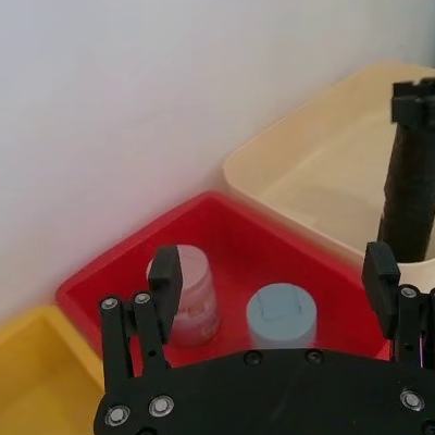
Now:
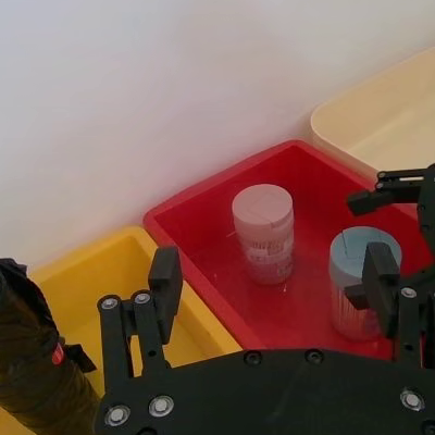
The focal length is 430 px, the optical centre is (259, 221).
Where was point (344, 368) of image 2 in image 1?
on the gripper
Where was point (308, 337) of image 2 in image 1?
hidden
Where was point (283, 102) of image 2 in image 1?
[194, 154]
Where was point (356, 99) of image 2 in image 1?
[268, 142]
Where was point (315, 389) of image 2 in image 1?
on the gripper
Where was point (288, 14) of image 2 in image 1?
[190, 70]
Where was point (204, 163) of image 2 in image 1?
[118, 225]
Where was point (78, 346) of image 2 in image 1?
out of view
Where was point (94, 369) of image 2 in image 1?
out of view
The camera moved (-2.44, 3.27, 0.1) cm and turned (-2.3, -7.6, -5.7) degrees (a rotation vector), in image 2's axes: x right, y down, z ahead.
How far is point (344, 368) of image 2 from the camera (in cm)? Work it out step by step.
Match in image 1: it moves with the camera, so can't triangulate
Estimated depth ~ 11.7 cm
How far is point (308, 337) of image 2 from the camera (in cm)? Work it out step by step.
Match in image 1: hidden, so can't triangulate
Estimated depth ~ 34.5 cm
